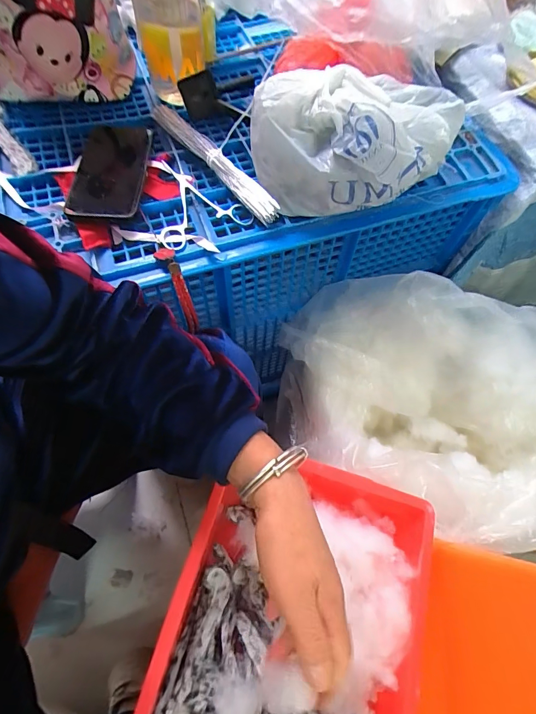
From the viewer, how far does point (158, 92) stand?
56.7 cm

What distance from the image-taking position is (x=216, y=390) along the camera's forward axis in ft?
1.05

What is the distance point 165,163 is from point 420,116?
30.3 cm

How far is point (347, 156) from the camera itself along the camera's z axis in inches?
15.41

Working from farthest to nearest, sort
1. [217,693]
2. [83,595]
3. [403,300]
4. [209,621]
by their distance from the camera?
[83,595], [403,300], [209,621], [217,693]

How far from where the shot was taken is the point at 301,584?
25.0cm

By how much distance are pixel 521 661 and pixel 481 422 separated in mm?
312

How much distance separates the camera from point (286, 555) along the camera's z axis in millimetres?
260

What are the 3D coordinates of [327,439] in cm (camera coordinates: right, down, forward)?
(8.1, 11.3, 51.5)

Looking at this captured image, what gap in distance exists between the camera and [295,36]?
1.724 ft

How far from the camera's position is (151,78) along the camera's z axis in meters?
0.56

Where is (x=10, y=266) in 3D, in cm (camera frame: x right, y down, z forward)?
(-17.9, -6.3, 26.1)

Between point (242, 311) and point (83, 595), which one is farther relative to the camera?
point (83, 595)

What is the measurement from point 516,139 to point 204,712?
0.78 metres

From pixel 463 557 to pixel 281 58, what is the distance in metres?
0.72

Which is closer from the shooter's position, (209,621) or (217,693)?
(217,693)

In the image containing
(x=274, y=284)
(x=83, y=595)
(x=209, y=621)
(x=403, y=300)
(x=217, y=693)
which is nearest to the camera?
(x=217, y=693)

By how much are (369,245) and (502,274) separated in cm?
29.7

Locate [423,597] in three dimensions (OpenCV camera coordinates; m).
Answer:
(0.159, 0.247, 0.386)

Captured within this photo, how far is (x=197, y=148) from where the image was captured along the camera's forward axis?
0.48m

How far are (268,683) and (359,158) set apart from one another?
0.54m

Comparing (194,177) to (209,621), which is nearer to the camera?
(209,621)

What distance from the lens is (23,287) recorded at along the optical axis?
26.6 cm
